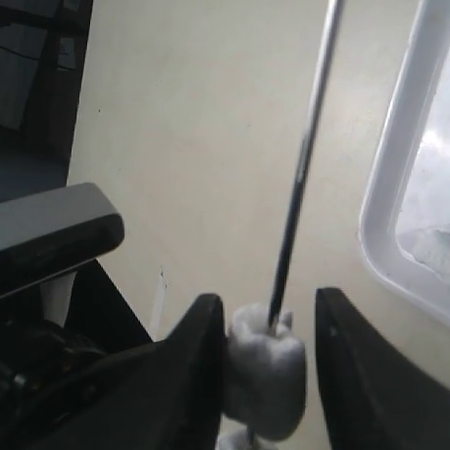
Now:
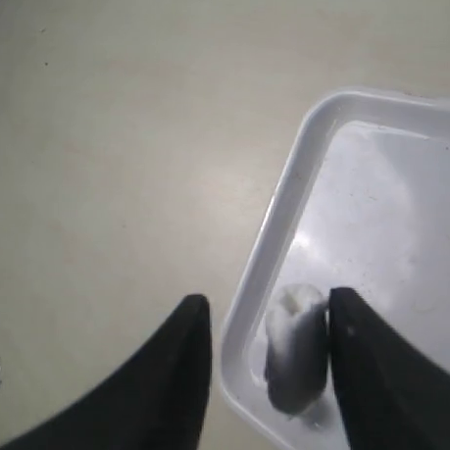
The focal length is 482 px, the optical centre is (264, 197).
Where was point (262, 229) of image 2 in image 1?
[396, 90]
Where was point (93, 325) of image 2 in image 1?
[235, 225]
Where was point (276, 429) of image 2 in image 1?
[436, 302]
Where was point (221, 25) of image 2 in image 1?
out of view
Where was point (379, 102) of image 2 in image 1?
out of view
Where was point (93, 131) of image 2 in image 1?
[207, 36]
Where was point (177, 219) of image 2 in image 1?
[301, 104]
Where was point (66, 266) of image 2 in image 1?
[203, 173]
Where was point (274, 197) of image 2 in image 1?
[407, 49]
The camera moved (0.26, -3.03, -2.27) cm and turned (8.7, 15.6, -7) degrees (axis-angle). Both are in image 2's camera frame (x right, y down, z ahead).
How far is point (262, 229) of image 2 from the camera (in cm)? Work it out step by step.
Match in image 1: (396, 90)
Lens distortion: small
With the camera's turn undone = (396, 90) rotated by (-8.7, -15.6, 7) degrees = (267, 176)
Disparity in y = 176 - 229 = -53 px
Pixels from centre = 176 - 197 = -21 px
Depth = (focal length * move down - pixels from centre * move ahead) / disparity = (482 * (-3.03) - (-21) * (-2.27)) / (-53) = (-1460.46 - 47.67) / (-53) = -1508.13 / (-53) = 28.5 cm
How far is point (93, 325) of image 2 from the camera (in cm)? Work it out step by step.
Match in image 1: (235, 225)
Lens distortion: small
With the camera's turn undone = (235, 225) rotated by (-8.7, -15.6, 7) degrees = (87, 291)
Disparity in y = 291 - 325 = -34 px
Pixels from centre = 291 - 197 = 94 px
Depth = (focal length * move down - pixels from centre * move ahead) / disparity = (482 * (-3.03) - 94 * (-2.27)) / (-34) = (-1460.46 - (-213.38)) / (-34) = -1247.08 / (-34) = 36.7 cm
